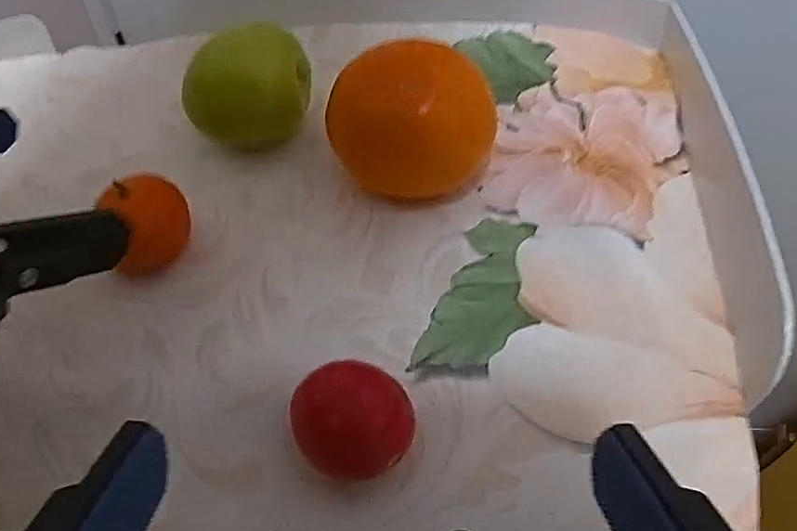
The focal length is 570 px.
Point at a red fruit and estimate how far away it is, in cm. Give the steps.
Location: (350, 411)
Edges: (315, 370), (388, 468)
Span in pixels = √((388 - 315)² + (468 - 370)²) = 122 px
Real span ≈ 3.1 cm
Distance = focal length × real span / span in pixels = 570 × 3.1 / 122 = 14.5 cm
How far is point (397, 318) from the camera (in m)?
0.180
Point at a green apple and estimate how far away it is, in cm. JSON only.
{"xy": [246, 84], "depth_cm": 20.6}
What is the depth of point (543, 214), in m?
0.200
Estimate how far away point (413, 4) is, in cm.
26.4
